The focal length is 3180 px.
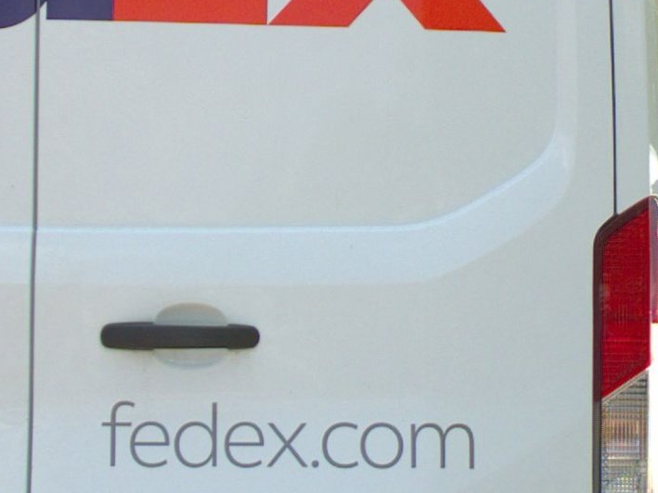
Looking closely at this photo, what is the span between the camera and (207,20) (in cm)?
479

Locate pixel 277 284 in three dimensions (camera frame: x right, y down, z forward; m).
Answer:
(-0.08, 0.06, 4.78)

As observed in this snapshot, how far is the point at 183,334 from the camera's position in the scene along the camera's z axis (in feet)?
15.7

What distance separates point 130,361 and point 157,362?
7 centimetres

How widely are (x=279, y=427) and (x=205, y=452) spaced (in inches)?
4.6

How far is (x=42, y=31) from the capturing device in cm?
478

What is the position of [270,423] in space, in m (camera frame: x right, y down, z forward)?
(-0.09, 0.26, 4.77)

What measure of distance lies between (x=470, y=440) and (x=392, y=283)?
0.26 meters

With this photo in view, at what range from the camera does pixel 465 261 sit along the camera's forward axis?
15.8ft

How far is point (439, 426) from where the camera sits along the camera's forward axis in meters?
4.77

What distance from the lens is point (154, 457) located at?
473 centimetres

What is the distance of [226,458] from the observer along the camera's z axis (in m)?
4.74

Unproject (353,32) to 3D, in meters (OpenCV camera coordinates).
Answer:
(0.04, -0.32, 4.78)

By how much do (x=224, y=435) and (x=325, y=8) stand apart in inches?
25.8

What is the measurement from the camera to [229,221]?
188 inches

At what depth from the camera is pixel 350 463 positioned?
4.75 m
